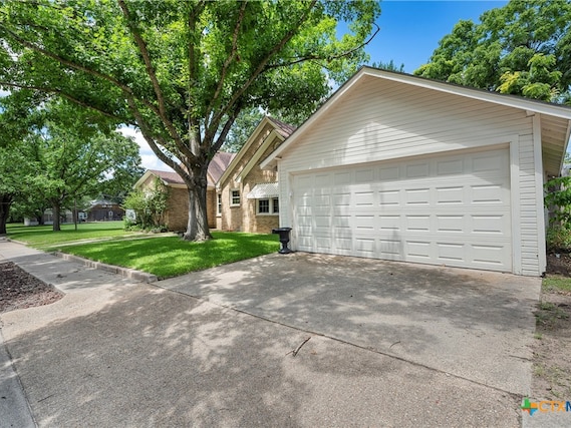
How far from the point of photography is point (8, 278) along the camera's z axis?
7.37 metres

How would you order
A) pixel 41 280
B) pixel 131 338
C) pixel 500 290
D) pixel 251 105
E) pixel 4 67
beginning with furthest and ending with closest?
pixel 251 105 → pixel 4 67 → pixel 41 280 → pixel 500 290 → pixel 131 338

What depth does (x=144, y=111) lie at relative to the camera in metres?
10.9

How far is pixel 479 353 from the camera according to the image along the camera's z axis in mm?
2748

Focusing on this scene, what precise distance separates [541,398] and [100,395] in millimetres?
3654

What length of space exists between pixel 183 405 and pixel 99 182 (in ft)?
89.3

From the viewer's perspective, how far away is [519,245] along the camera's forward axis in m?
5.42

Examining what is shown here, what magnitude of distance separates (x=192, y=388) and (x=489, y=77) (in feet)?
71.6

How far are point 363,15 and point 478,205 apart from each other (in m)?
6.25

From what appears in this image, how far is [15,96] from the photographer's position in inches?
365

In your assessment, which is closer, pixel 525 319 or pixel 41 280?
pixel 525 319

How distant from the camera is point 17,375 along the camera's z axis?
2.76 meters

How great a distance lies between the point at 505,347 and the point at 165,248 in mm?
9770

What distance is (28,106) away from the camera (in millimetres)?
9982

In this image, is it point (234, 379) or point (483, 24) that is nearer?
point (234, 379)

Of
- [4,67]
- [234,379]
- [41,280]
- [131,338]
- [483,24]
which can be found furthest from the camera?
[483,24]

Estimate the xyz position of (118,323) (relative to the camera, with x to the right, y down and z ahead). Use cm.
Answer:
(-247, 162, 397)

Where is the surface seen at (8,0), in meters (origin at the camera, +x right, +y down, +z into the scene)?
(-6.83, -5.26, 6.60)

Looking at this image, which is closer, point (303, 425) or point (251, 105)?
point (303, 425)

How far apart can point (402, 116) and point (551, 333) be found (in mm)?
5229

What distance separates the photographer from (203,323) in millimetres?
3804

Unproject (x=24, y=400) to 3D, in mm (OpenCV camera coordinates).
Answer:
(-2311, 1654, 2372)

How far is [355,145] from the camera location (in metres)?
7.46
